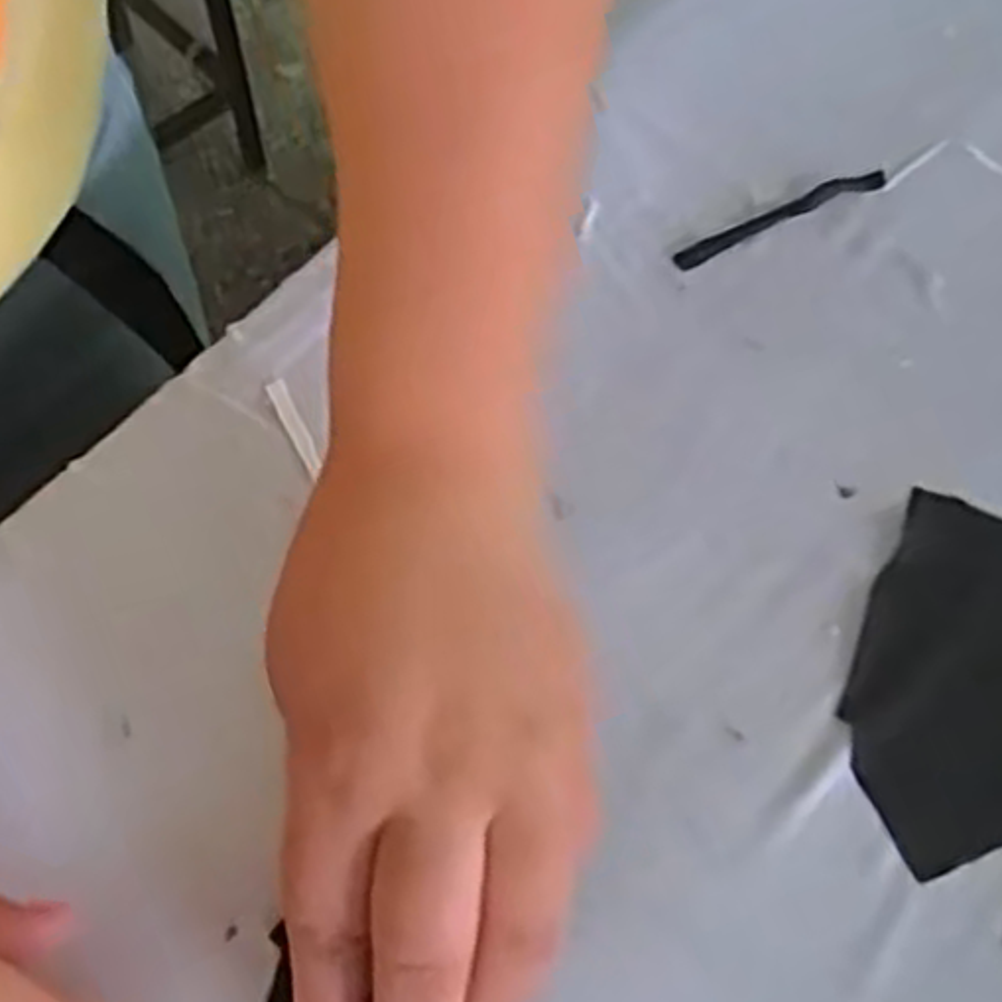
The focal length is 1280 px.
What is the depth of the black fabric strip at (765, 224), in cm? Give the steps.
Edges: (672, 263), (885, 171)
Physical size ≈ 7.3 cm
Apparent size = √((885 - 672)² + (263 - 171)²) = 232 px
Distance = focal length · physical size / apparent size = 1280 · 7.3 / 232 = 40.3 cm
